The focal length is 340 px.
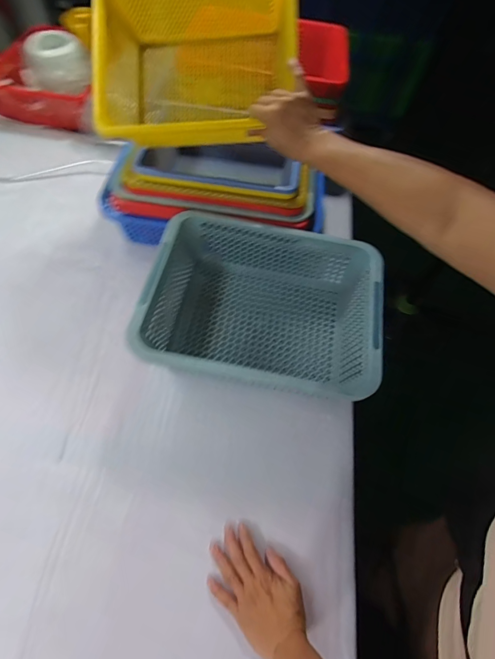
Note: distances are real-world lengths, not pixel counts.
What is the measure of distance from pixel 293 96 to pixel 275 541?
632mm

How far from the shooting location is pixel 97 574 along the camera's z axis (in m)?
0.519

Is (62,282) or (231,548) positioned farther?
(62,282)

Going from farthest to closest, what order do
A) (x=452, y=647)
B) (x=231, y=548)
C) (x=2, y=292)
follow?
(x=2, y=292) > (x=231, y=548) > (x=452, y=647)

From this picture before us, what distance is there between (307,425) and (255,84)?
66.3 cm

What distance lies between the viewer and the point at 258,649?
0.460 metres

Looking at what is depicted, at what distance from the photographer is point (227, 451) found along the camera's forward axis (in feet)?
1.938

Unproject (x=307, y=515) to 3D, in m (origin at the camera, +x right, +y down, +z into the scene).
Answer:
(0.096, 0.288, 0.551)

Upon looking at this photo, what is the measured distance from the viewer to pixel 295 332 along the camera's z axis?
666mm

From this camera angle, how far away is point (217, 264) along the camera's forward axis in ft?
2.329

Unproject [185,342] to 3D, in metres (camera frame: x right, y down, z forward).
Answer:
(-0.113, 0.023, 0.644)

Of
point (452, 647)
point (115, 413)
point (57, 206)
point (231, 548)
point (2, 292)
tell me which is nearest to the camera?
point (452, 647)

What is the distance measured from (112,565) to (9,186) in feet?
2.635

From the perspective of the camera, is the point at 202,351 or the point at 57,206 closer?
the point at 202,351

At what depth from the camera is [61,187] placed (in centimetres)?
83.2

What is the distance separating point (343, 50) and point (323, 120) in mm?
183

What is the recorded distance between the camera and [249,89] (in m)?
0.670

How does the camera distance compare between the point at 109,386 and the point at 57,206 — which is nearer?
the point at 109,386

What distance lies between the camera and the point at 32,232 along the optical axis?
761 millimetres

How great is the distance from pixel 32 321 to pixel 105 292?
0.136 meters

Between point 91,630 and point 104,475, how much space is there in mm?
185

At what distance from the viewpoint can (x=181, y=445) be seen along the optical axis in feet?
1.940

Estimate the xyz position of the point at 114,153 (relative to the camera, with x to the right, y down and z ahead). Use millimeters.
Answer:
(-337, -453, 868)
